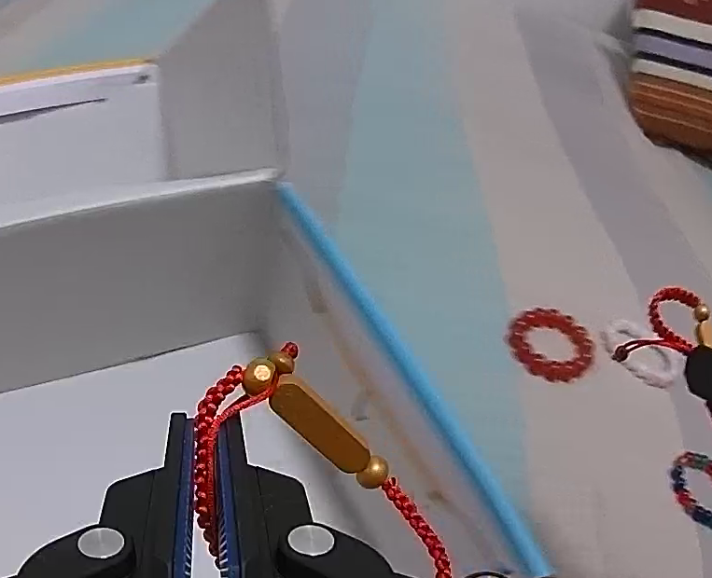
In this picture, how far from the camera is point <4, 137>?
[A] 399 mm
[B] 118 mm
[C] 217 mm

A

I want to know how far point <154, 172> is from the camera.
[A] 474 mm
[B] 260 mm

A

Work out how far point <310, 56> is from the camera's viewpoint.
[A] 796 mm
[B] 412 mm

A

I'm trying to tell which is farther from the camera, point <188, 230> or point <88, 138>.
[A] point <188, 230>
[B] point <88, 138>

B

